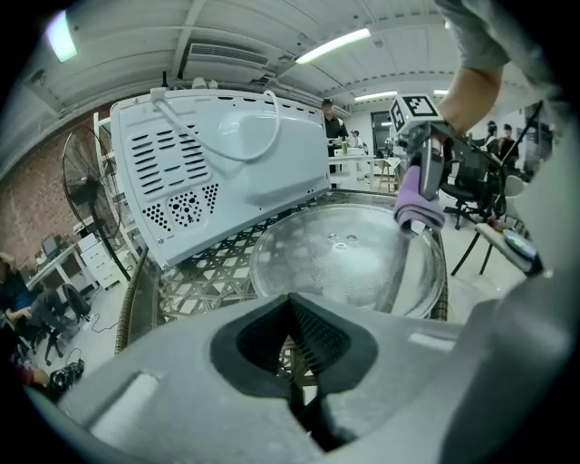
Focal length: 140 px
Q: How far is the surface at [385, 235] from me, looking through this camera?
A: 193 mm.
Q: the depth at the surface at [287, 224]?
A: 256 mm.
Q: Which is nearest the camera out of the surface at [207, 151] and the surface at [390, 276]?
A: The surface at [390, 276].
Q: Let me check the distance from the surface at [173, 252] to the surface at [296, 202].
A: 266 mm.
